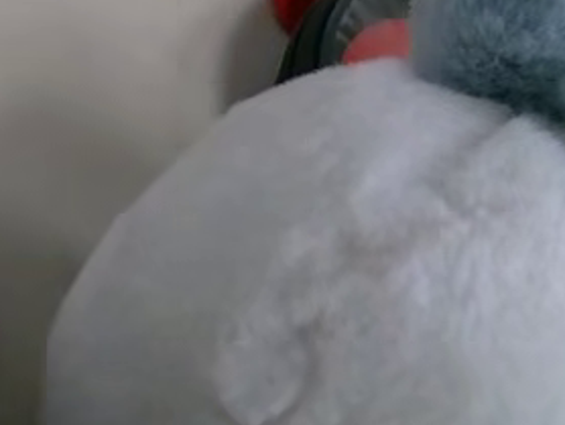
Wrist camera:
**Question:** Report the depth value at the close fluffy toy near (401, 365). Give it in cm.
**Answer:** 7.0 cm

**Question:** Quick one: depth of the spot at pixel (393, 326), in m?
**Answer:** 0.071 m

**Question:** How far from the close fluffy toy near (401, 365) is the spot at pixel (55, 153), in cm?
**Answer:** 7.3 cm

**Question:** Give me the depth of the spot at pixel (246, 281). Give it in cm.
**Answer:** 7.0 cm

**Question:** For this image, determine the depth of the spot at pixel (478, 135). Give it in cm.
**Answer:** 8.3 cm

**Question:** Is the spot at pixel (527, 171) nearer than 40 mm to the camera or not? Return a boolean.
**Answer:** false

